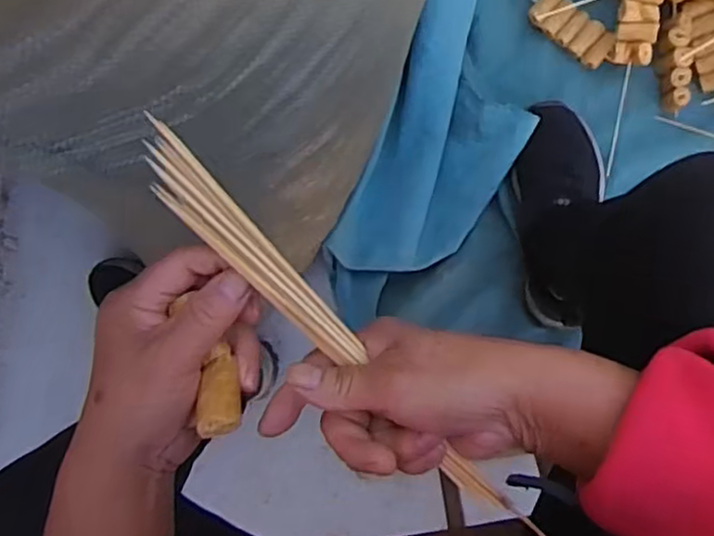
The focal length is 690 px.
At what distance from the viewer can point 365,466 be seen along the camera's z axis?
33.4 cm

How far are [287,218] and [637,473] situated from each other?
0.399m

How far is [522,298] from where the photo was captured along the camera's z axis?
763 millimetres

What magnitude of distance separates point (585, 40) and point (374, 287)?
35.8 cm

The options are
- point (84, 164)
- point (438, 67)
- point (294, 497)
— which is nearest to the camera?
point (84, 164)

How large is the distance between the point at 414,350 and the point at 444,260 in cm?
44.8

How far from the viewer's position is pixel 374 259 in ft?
2.529

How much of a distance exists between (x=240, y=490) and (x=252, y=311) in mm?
530

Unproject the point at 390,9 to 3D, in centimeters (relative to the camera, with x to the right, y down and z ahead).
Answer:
(2.8, -21.2, 56.5)

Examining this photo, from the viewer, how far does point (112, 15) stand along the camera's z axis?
34.5 cm

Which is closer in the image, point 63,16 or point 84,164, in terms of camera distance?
point 63,16

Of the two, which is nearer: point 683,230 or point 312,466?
point 683,230

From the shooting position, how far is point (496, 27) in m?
0.778

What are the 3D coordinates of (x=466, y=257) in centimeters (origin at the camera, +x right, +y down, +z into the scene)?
(12.3, -1.2, 76.6)

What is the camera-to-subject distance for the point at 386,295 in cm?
78.0

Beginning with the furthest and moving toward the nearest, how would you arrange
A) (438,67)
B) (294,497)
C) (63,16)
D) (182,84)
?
(294,497), (438,67), (182,84), (63,16)

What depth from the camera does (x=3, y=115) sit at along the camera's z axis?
0.391 metres

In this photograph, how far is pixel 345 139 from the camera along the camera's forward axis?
619mm

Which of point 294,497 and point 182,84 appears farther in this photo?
point 294,497

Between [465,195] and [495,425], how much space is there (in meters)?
0.467

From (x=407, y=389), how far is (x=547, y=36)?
0.580 metres

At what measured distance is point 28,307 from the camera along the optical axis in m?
0.908

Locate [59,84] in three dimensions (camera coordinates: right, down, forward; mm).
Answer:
(-160, -98, 369)
